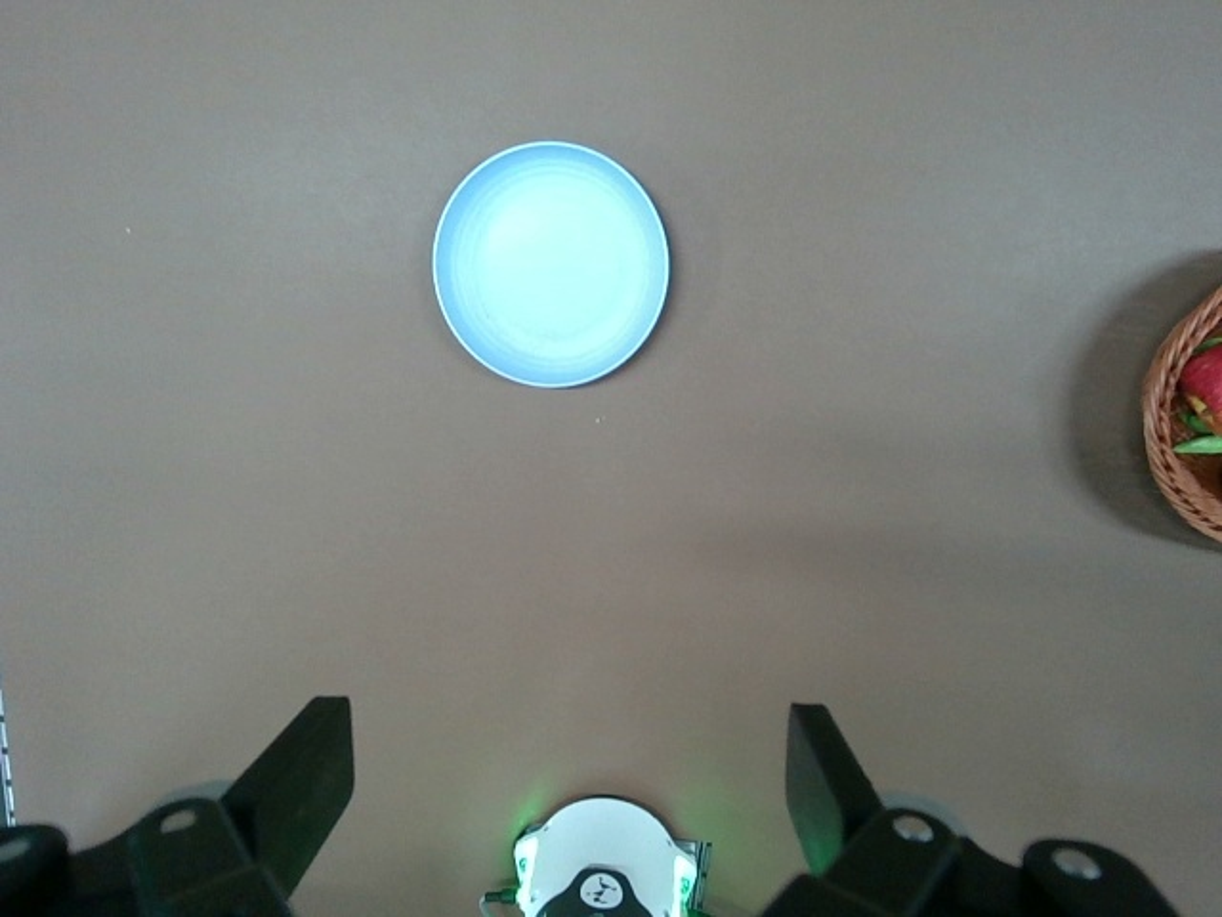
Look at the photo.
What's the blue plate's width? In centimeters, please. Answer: 19.8 centimeters
